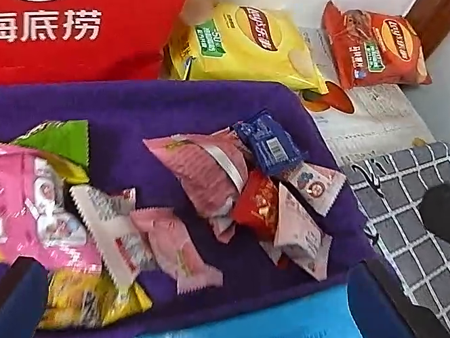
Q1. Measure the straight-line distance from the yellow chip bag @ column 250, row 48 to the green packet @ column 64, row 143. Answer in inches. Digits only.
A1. 9.2

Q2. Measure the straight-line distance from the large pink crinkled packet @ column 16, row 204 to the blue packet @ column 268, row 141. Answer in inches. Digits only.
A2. 8.2

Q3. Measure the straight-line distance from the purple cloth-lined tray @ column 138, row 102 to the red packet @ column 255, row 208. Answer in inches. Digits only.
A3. 5.4

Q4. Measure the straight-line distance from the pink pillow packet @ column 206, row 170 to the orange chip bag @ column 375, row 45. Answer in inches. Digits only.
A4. 14.0

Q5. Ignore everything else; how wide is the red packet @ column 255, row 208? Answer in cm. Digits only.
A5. 3.3

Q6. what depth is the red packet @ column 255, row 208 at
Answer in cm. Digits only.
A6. 31.1

